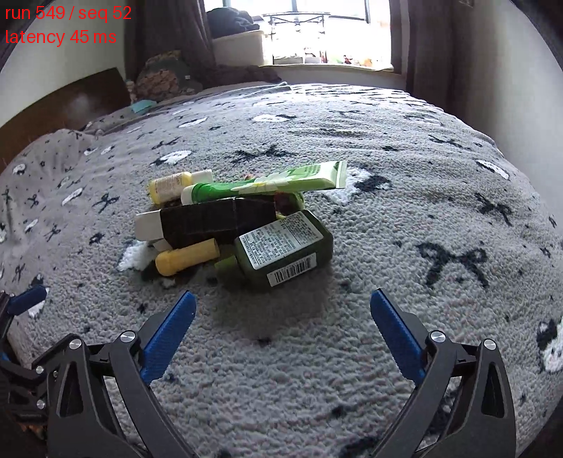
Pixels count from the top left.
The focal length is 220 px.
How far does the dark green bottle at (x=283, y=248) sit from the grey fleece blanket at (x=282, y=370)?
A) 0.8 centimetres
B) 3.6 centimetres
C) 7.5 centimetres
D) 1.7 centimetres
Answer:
C) 7.5 centimetres
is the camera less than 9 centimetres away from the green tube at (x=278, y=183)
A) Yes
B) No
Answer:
B) No
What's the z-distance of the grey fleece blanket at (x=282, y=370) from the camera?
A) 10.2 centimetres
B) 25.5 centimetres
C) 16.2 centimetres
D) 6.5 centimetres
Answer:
A) 10.2 centimetres
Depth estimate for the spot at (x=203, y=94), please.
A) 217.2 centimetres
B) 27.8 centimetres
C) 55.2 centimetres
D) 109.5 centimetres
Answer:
D) 109.5 centimetres
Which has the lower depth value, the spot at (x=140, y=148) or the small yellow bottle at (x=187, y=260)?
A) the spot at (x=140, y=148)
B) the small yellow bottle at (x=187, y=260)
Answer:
B) the small yellow bottle at (x=187, y=260)
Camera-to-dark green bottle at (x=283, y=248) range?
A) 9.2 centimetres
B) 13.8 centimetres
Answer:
B) 13.8 centimetres
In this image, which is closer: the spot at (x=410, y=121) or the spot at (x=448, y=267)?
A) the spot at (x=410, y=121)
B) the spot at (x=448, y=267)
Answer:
B) the spot at (x=448, y=267)
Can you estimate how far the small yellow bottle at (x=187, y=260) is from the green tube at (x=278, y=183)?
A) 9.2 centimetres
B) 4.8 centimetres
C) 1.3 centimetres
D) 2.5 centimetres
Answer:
A) 9.2 centimetres
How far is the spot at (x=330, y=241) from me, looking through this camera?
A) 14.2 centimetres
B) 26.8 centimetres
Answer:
A) 14.2 centimetres
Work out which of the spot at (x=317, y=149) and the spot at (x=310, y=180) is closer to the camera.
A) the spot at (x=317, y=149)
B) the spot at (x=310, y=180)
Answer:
B) the spot at (x=310, y=180)
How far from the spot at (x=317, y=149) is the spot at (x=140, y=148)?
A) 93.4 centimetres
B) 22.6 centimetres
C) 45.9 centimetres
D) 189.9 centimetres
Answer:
C) 45.9 centimetres
